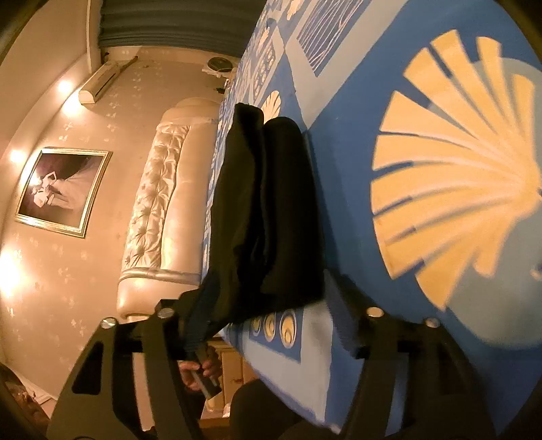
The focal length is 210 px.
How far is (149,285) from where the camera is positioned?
103.1cm

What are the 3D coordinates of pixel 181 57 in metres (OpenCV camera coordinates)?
(-1.308, -2.349, 2.148)

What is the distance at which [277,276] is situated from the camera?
13.3 cm

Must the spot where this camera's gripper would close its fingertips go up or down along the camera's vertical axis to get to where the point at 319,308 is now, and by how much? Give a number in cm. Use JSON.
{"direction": "down", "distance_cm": 3.0}

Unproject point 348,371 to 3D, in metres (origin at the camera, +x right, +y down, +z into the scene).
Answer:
(0.048, 0.095, 0.096)

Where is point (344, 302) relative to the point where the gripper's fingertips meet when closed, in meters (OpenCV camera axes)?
(0.032, 0.002, -0.044)

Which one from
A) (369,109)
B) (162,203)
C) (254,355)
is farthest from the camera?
(162,203)

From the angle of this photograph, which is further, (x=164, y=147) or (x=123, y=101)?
(x=123, y=101)

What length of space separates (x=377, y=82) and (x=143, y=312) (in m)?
1.39

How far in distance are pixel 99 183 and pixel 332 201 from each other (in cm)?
203.0

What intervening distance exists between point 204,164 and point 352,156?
1451 millimetres

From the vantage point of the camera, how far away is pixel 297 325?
163 mm

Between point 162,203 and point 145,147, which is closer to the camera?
point 162,203

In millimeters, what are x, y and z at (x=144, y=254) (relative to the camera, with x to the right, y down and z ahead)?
(-796, 231, 1123)

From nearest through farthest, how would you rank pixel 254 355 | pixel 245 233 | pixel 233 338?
pixel 245 233, pixel 254 355, pixel 233 338

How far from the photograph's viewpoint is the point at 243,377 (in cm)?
97.6

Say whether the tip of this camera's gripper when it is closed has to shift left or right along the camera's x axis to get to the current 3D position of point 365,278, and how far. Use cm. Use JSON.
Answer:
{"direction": "right", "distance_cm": 5.2}

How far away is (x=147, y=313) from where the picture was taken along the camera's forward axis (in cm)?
99.0

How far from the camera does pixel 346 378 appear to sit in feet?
0.31

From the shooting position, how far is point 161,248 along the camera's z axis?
45.53 inches

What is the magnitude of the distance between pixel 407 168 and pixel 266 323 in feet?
0.71

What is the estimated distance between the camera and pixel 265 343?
21.8 cm

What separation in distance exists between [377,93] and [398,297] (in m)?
0.12

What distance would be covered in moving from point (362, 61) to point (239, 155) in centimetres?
12.7

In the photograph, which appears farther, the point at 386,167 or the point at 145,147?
the point at 145,147

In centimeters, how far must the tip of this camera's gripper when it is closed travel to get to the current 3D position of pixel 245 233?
3.7

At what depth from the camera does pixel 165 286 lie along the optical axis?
3.440ft
